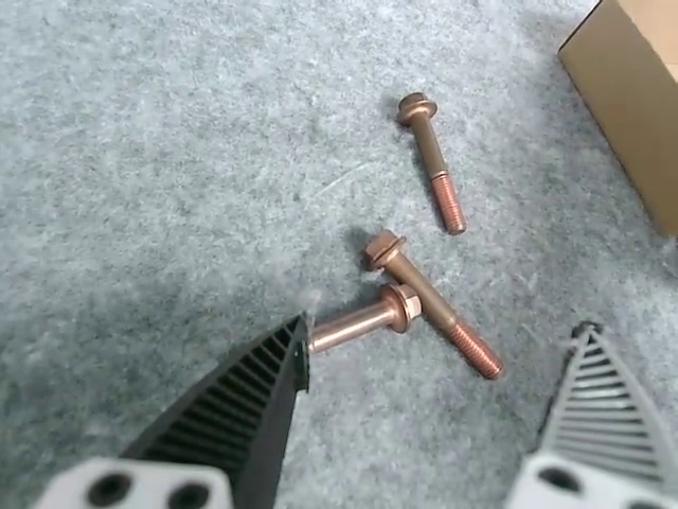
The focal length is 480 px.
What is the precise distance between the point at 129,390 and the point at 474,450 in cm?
12.4

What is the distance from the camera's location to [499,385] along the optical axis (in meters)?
0.196

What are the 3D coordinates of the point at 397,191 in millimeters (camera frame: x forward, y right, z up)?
(230, 28, 30)

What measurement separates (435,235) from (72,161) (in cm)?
15.5

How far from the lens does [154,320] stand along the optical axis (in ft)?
0.543

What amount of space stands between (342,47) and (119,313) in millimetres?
191

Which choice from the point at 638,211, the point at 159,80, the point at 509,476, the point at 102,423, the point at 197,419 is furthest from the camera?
the point at 638,211

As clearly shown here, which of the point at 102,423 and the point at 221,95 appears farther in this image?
the point at 221,95

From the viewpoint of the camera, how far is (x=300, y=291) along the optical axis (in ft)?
0.616

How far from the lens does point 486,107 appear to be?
0.285 meters

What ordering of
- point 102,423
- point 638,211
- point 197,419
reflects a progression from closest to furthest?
point 197,419 → point 102,423 → point 638,211

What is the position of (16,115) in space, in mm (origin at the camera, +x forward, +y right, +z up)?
(185, -125, 53)

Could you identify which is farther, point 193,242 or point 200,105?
point 200,105

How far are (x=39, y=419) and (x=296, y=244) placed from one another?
0.342 ft

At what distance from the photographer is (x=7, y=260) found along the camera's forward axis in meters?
0.159

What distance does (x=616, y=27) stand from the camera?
0.292m

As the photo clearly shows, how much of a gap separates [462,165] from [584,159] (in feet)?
0.294

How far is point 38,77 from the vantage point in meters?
0.196

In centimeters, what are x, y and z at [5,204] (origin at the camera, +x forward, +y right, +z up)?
(16.7, -11.6, 1.7)

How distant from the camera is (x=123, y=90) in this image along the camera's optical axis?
20.7cm

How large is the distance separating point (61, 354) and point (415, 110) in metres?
0.190

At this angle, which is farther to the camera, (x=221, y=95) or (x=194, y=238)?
(x=221, y=95)

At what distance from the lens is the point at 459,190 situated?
0.244 m
